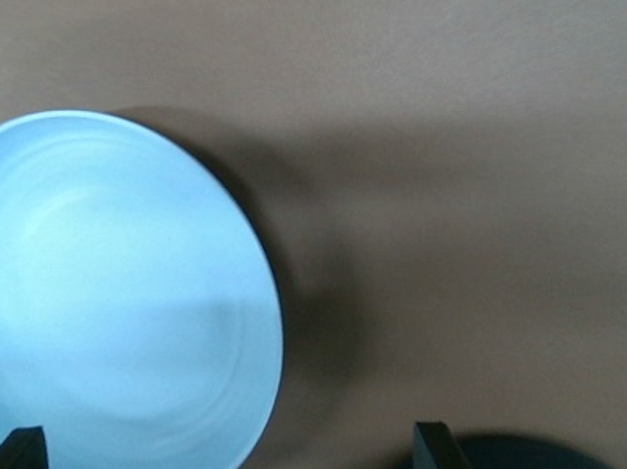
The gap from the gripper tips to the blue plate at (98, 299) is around 171 mm.
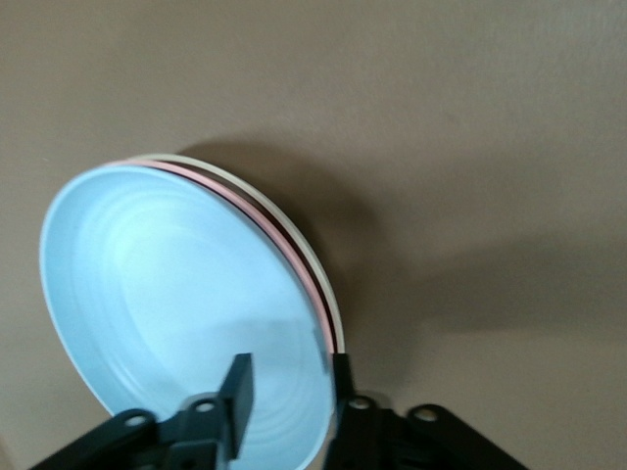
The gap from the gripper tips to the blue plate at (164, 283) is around 101 mm.
